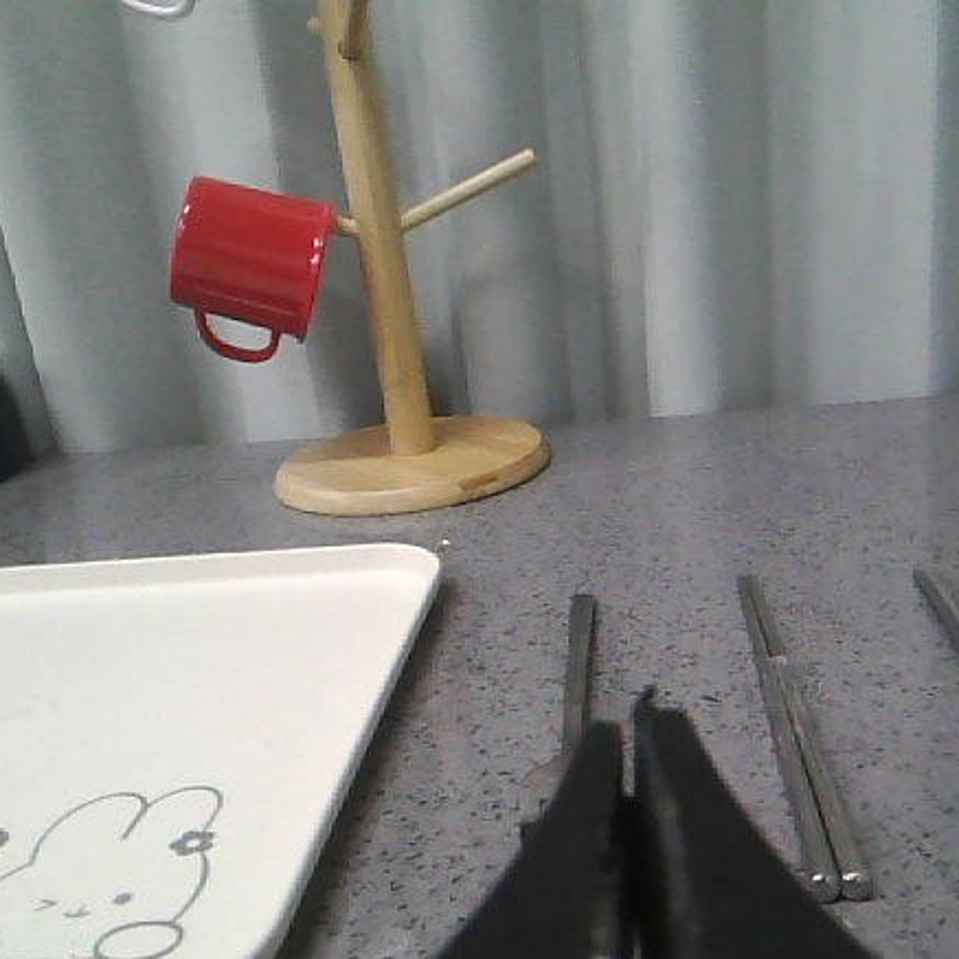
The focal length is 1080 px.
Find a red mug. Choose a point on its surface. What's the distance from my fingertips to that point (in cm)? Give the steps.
Where the fingertips would meet: at (644, 797), depth ≈ 11.7 cm
Red mug: at (251, 246), depth ≈ 52.8 cm
Forward = object depth − fingertip depth = 52.8 − 11.7 = 41.1 cm
Right of the fingertips ≈ -18.0 cm
Down from the fingertips ≈ -15.6 cm
Total distance = √(forward² + right² + down²) = √(41.1² + (-18.0)² + (-15.6)²) = 47.5 cm
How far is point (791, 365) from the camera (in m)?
0.679
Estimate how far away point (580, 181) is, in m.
0.649
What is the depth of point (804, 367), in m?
0.678
